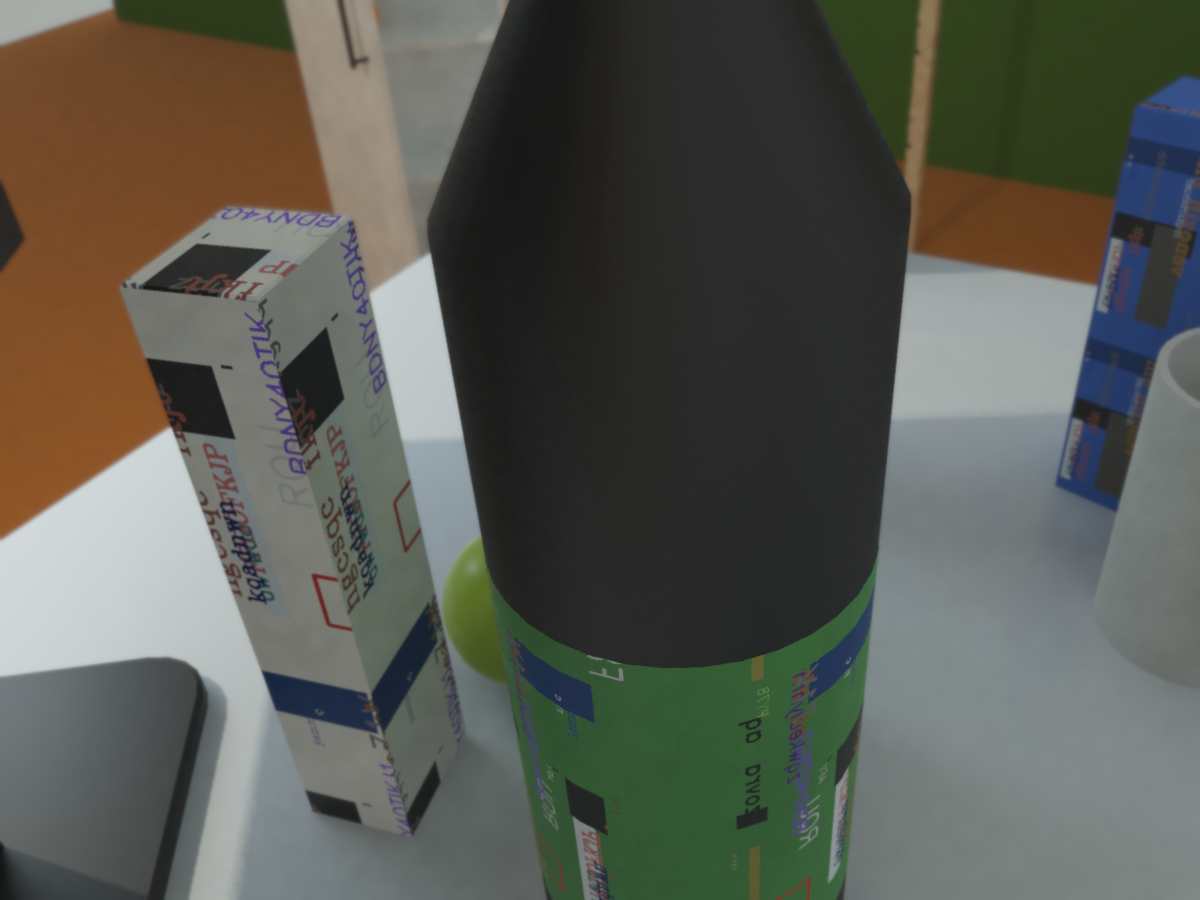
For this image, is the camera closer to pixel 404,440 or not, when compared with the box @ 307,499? No
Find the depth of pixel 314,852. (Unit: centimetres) 36.8 cm
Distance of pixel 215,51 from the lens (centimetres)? 432.7 cm
